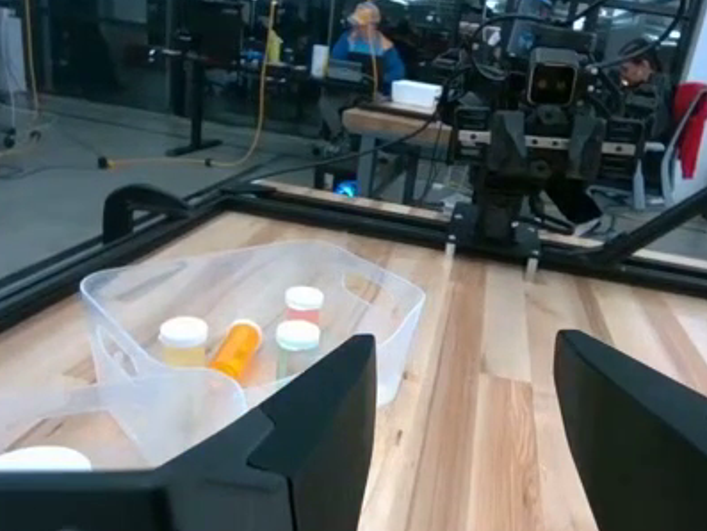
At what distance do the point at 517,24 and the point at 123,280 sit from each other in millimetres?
525

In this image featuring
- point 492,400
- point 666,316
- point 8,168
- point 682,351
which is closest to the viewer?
point 492,400

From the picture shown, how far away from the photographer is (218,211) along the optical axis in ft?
2.590

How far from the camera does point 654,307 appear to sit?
2.137 ft

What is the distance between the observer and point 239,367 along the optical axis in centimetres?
42.1

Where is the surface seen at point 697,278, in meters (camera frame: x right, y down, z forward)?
(0.455, 0.018, 0.720)

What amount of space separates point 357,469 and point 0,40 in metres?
4.848

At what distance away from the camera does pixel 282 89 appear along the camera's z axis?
15.071ft

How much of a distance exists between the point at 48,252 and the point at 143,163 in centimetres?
162.6

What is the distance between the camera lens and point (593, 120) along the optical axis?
1.728ft

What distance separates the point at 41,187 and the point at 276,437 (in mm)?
3935

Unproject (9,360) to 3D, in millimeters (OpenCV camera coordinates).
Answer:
(-238, 66, 426)

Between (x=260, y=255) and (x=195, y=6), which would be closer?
(x=260, y=255)

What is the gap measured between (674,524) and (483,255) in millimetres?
700

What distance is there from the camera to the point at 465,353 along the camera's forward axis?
0.504m

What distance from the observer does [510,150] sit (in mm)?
551

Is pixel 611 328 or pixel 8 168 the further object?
pixel 8 168

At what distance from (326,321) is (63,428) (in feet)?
0.751

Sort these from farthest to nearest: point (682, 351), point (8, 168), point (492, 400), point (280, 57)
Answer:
point (280, 57) > point (8, 168) > point (682, 351) > point (492, 400)

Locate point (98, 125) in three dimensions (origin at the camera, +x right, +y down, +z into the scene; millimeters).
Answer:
(-2157, -1198, 5122)

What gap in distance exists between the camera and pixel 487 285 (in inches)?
26.01

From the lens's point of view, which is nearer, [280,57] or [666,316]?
[666,316]

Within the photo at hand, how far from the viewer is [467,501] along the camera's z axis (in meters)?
0.337
